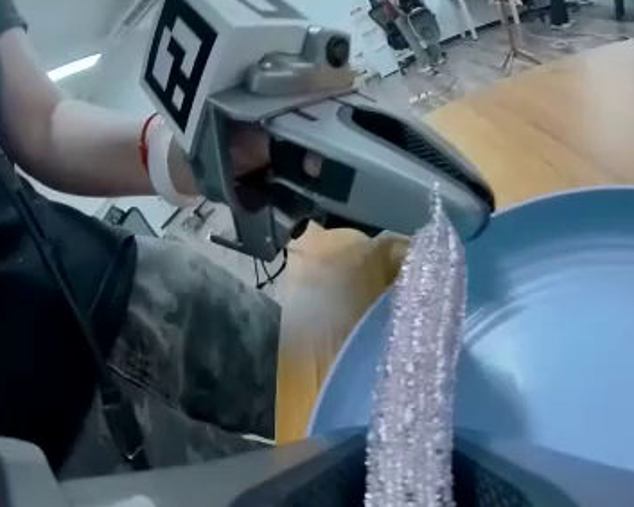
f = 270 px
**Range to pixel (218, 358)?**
Roughly 31.3 centimetres.

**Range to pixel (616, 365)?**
Roughly 5.8 centimetres.

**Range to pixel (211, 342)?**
Roughly 31.1 centimetres.

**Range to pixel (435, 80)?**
Roughly 247.3 centimetres.

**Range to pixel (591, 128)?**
Roughly 14.0 centimetres.

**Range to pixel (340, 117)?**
Roughly 13.0 centimetres.

